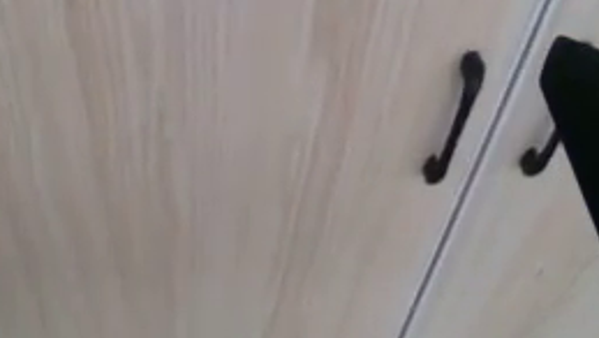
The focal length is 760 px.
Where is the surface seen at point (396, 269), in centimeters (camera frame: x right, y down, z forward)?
(8.5, 9.0, 71.8)

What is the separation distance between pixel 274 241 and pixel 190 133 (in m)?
0.165

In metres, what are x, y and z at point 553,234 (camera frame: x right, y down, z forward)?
(0.218, 0.056, 0.698)

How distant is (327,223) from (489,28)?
22.8 cm

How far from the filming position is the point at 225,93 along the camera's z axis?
0.499 metres

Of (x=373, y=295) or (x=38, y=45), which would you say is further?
(x=373, y=295)

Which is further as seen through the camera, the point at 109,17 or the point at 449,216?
the point at 449,216

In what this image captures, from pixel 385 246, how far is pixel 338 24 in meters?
0.275

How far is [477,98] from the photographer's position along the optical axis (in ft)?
1.755

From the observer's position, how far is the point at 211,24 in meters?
0.448

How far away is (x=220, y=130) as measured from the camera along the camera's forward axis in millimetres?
529

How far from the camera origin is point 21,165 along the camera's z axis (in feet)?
1.747

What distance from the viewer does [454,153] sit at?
58.1 cm

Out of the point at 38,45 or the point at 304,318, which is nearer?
the point at 38,45

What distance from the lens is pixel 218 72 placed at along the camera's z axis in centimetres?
48.2

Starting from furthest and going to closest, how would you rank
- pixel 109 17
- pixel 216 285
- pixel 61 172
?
1. pixel 216 285
2. pixel 61 172
3. pixel 109 17

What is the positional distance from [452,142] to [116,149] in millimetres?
239

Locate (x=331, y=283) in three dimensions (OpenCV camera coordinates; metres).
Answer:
(0.027, 0.106, 0.729)

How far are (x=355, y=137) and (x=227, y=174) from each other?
9.9 cm

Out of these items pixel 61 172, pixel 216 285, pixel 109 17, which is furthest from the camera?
pixel 216 285

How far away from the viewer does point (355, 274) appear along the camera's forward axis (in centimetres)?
71.7

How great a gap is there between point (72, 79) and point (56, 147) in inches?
2.80

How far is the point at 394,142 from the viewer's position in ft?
1.847
